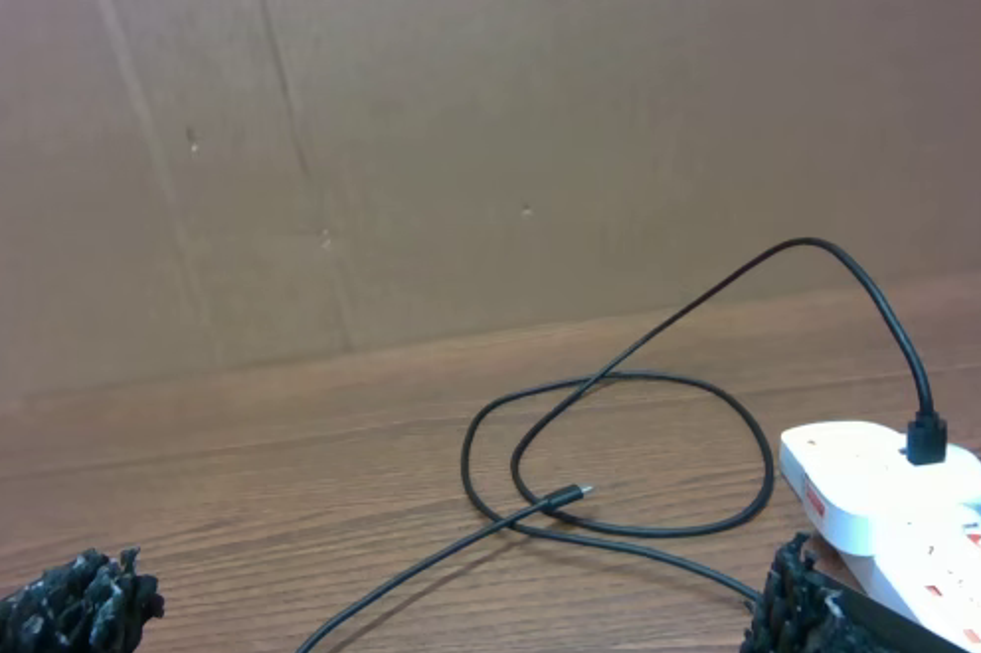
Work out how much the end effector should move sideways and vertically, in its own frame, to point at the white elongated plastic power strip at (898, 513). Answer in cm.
right: 18.4; down: 9.8
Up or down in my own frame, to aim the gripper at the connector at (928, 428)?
down
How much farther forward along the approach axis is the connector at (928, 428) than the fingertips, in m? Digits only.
0.161
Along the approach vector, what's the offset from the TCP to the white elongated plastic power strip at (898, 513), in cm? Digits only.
14.2
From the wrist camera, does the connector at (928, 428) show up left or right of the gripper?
right
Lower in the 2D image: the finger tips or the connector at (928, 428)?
the finger tips
